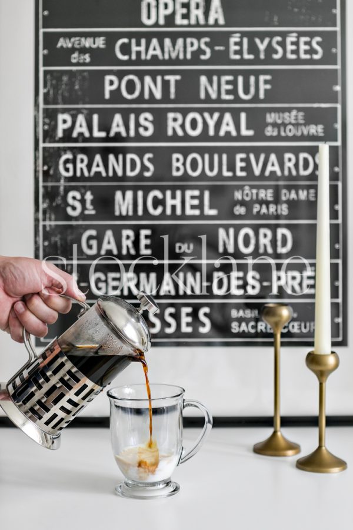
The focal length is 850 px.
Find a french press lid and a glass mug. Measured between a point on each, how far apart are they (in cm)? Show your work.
French press lid: pixel (129, 319), depth ≈ 91.9 cm
Glass mug: pixel (137, 440), depth ≈ 96.3 cm
Gap across the image ≈ 14.0 cm
Depth gap = 96.3 - 91.9 = 4.4 cm
Distance = √(gap across the image² + depth gap²) = √(14.0² + 4.4²) = 14.7 cm
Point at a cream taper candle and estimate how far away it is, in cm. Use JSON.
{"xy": [322, 258], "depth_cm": 104.1}
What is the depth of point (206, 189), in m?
1.222
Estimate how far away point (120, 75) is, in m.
1.221
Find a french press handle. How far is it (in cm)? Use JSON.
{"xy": [28, 335], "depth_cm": 103.2}
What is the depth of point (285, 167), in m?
1.223
